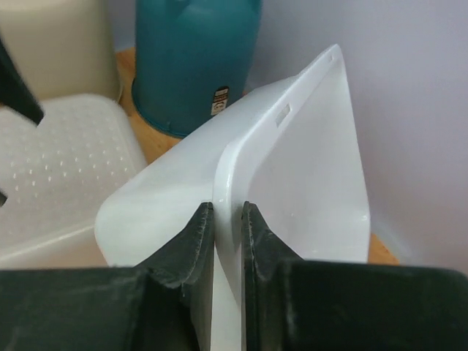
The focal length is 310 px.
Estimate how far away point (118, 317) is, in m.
0.032
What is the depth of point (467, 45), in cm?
39.7
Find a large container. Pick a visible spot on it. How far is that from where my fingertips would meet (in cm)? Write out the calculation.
Where the fingertips would meet: pixel (214, 211), depth: about 14.9 cm
Large container: pixel (194, 33), depth: about 45.5 cm
Forward = object depth - fingertip depth = 45.5 - 14.9 = 30.6 cm
Right of the fingertips: about -4.1 cm
Down from the fingertips: about -22.3 cm
Total distance = sqrt(forward^2 + right^2 + down^2) = sqrt(30.6^2 + (-4.1)^2 + (-22.3)^2) = 38.1 cm
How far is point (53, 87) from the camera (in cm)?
45.9
